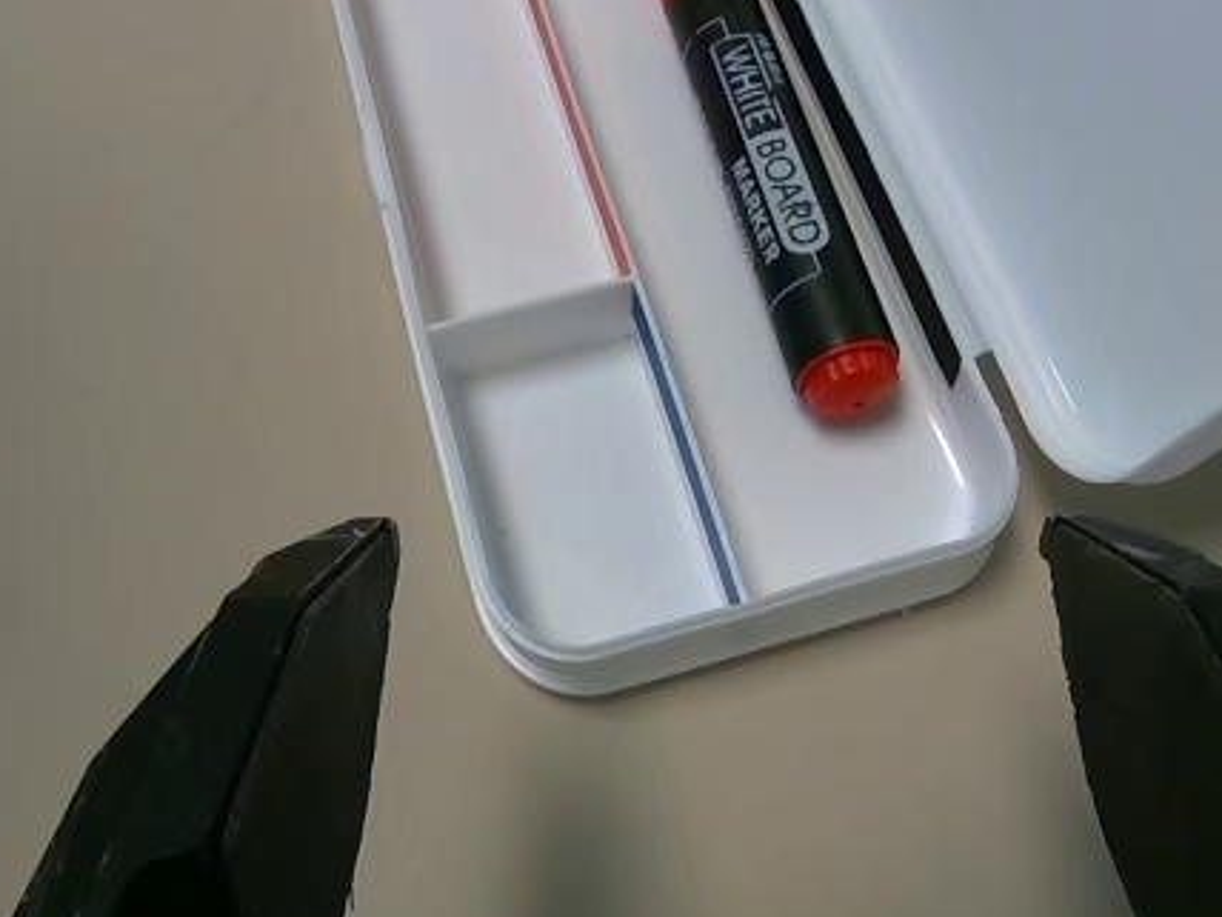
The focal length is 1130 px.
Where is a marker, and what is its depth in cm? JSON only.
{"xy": [826, 309], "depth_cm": 18.6}
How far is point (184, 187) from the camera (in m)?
0.21
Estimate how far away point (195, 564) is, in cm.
18.4
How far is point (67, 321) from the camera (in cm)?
20.3
